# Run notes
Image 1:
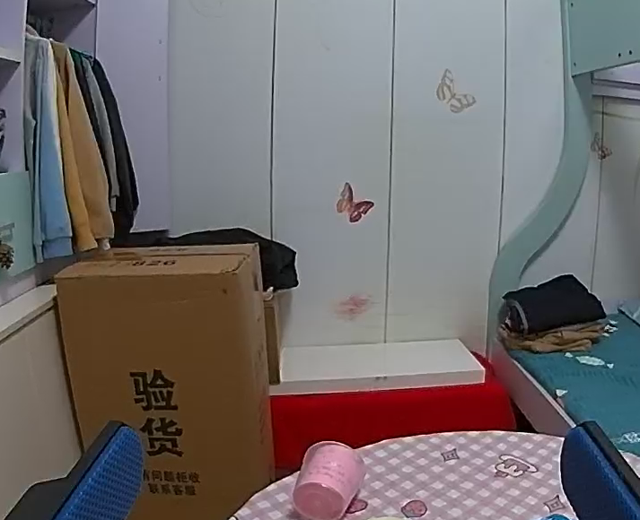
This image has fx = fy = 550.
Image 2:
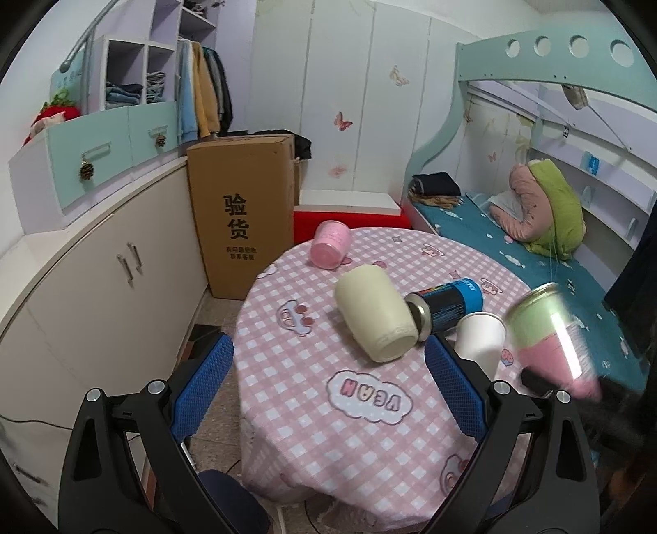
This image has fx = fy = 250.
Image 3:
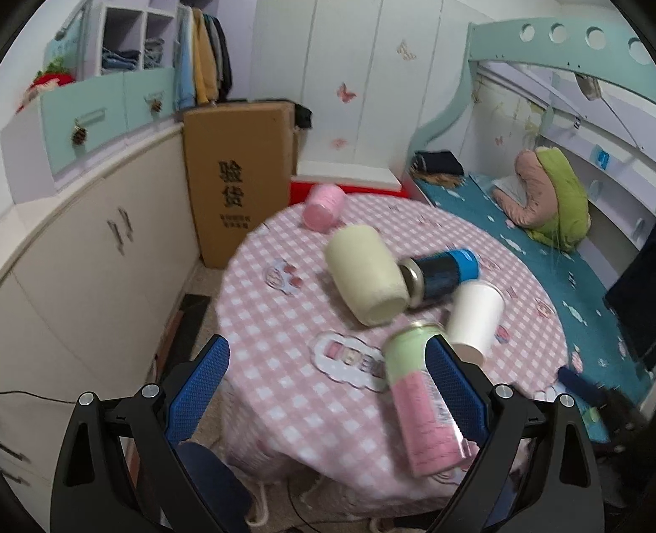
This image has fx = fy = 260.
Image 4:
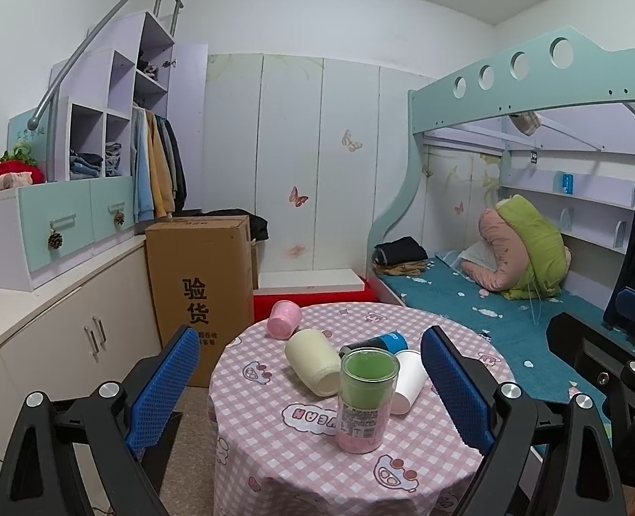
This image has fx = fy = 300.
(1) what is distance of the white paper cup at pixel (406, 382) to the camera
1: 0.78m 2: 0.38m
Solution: 2
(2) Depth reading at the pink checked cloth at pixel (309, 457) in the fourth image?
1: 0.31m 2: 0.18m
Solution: 1
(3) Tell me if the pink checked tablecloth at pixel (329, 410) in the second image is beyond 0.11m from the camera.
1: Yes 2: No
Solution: 1
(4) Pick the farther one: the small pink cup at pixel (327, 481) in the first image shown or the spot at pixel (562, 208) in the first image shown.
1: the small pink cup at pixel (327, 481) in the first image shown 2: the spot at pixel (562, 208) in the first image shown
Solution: 2
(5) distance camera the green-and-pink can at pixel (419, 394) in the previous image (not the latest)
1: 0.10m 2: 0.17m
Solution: 2
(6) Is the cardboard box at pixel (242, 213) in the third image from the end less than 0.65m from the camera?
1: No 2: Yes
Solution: 1
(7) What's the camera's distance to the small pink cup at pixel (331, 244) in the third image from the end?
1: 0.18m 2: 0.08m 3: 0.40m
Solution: 3
